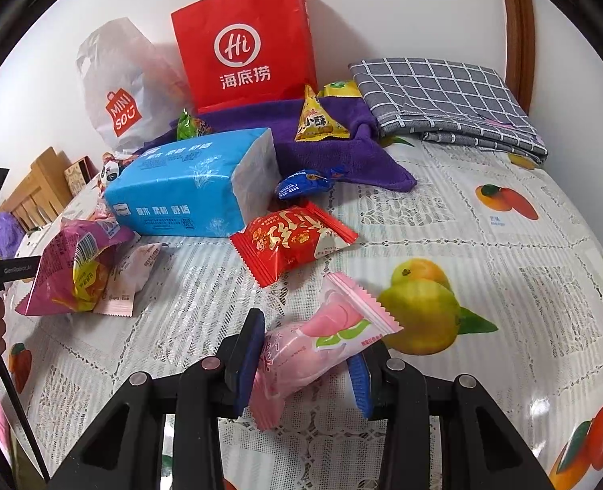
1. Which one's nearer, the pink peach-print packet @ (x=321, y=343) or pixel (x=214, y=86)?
the pink peach-print packet @ (x=321, y=343)
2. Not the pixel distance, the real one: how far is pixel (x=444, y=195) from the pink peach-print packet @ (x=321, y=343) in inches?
7.1 inches
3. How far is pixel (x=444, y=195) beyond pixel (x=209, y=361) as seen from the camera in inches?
4.7 inches
